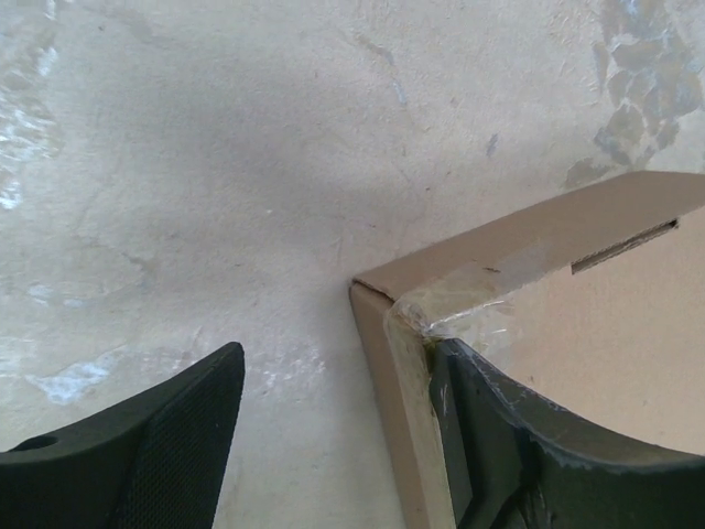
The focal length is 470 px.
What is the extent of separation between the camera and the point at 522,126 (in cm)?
22.1

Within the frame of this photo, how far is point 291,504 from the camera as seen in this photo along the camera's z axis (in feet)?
0.700

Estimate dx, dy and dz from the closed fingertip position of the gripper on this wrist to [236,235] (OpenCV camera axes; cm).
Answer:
(-4.1, -3.6, 2.9)

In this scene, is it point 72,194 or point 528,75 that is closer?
point 72,194

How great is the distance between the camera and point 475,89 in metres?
0.206

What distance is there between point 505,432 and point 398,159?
0.134m

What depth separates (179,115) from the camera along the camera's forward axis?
0.161m

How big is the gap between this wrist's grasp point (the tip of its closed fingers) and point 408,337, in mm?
21

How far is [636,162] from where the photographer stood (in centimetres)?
25.8

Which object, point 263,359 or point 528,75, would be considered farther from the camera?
point 528,75

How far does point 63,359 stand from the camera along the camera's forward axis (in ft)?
0.534

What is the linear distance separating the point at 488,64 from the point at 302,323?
13.8cm

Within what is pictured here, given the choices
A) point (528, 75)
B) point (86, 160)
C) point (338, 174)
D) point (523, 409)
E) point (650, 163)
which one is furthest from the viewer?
point (650, 163)

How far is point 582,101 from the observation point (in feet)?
0.764

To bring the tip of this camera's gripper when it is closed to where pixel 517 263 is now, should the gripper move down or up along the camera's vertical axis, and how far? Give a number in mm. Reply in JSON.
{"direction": "up", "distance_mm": 26}

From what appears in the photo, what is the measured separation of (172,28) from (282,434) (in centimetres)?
16.0

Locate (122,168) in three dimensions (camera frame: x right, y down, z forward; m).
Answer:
(-0.075, -0.032, 0.158)

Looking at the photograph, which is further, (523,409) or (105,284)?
(105,284)

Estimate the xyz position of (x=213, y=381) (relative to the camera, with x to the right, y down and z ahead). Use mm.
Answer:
(-34, 29, 117)

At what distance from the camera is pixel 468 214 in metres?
0.219

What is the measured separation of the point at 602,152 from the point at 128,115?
0.225 m

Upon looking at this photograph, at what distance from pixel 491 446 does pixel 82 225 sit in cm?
14.1

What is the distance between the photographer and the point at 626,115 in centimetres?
24.8

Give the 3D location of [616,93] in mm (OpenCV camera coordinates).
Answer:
(138, -90, 241)

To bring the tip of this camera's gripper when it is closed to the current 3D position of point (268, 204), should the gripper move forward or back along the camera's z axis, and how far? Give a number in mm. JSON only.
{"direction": "forward", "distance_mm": 32}

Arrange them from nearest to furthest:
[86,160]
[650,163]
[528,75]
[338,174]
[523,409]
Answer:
[523,409], [86,160], [338,174], [528,75], [650,163]

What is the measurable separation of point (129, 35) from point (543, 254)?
158 mm
